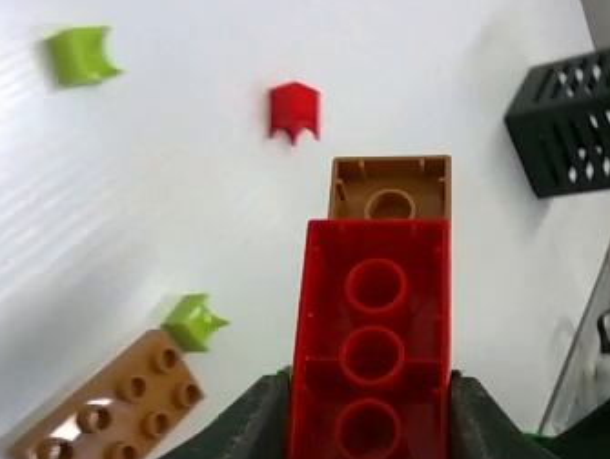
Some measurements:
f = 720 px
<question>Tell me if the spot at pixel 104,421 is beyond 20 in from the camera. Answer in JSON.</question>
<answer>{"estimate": false}</answer>
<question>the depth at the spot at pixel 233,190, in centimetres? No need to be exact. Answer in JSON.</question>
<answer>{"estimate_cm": 30}</answer>
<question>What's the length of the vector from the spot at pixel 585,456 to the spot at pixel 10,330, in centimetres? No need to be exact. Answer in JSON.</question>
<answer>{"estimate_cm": 21}</answer>
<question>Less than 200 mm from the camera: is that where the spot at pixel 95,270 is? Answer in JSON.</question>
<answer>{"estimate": false}</answer>
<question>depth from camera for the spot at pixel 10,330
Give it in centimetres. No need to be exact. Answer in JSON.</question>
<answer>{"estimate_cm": 23}</answer>
